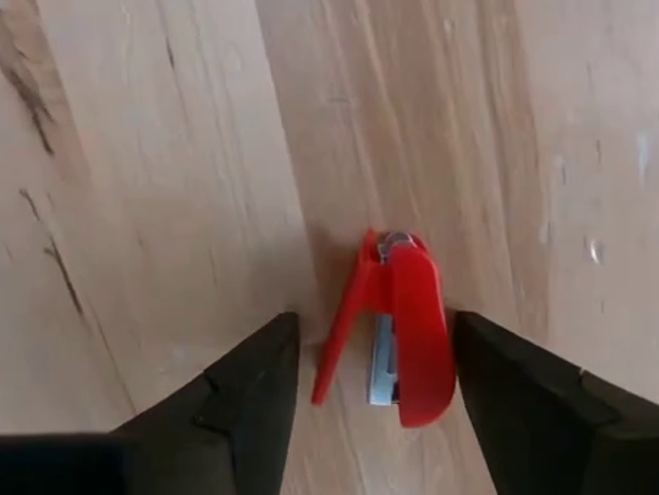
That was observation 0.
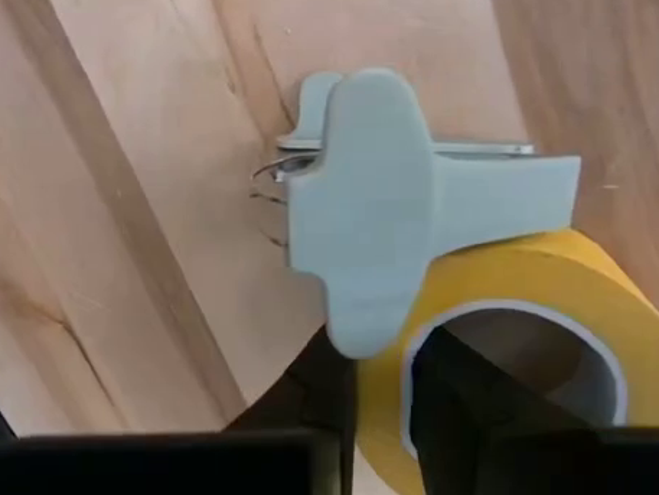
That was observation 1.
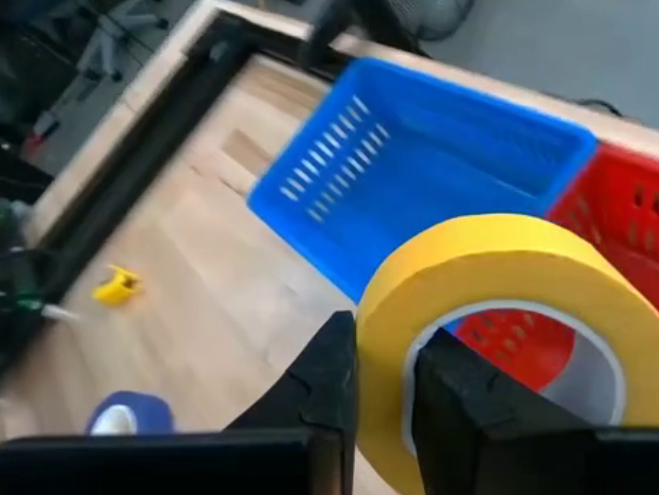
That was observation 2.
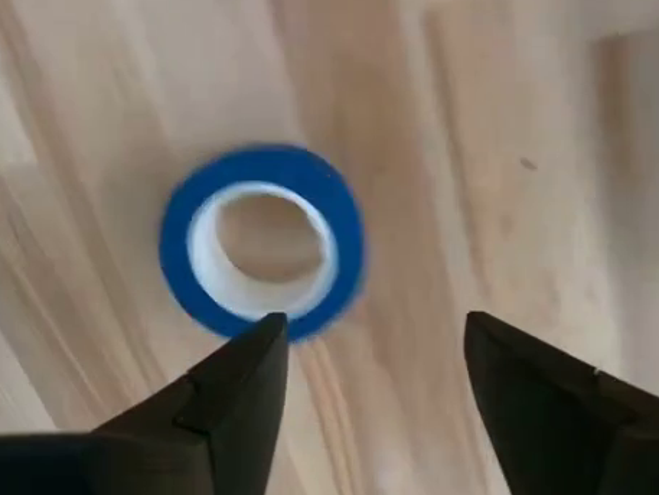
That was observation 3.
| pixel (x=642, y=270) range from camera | 16.4cm |
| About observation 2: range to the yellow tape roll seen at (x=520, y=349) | 21.2cm |
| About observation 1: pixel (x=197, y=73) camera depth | 10.6cm |
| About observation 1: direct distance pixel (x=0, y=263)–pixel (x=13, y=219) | 1.8cm |
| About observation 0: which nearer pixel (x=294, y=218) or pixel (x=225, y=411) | pixel (x=225, y=411) |
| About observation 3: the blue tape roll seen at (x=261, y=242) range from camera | 16.4cm |
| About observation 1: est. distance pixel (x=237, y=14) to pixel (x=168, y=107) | 2.7cm |
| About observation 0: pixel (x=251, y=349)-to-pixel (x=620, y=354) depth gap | 3.2cm |
